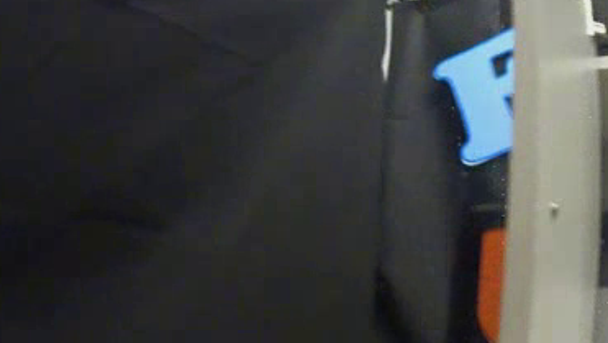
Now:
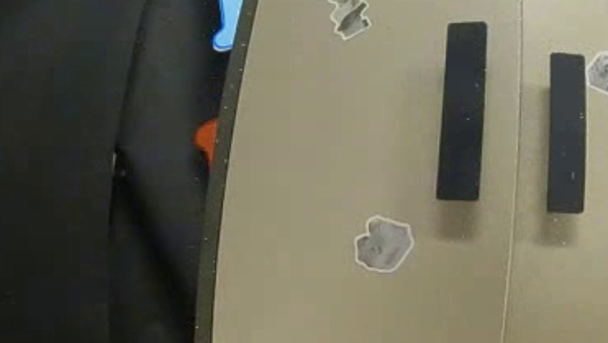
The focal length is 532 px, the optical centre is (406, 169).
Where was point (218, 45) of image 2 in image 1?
[470, 155]
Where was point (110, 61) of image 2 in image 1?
[358, 178]
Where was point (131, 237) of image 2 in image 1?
out of view
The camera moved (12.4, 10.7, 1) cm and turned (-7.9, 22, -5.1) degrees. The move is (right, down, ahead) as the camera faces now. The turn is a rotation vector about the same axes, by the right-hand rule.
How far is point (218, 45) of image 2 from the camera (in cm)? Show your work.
Match in image 1: (470, 155)
Lens distortion: too large to triangulate
Depth ~ 111.6 cm
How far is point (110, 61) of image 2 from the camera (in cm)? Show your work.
Match in image 1: (358, 178)
Lens distortion: too large to triangulate
Depth ~ 99.9 cm
